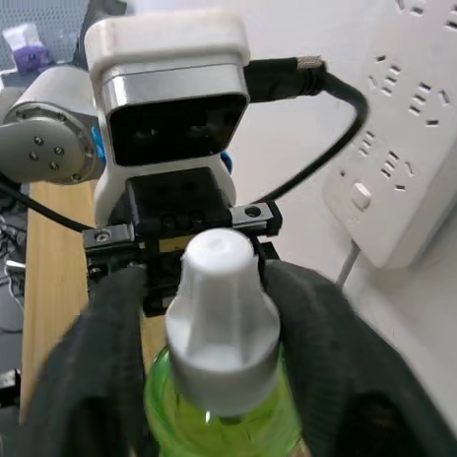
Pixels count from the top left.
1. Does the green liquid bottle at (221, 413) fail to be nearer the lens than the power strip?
No.
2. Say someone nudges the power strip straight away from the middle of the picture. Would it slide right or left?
Right.
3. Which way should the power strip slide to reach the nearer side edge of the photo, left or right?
Right.
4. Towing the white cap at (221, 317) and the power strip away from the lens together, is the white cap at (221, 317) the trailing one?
Yes.
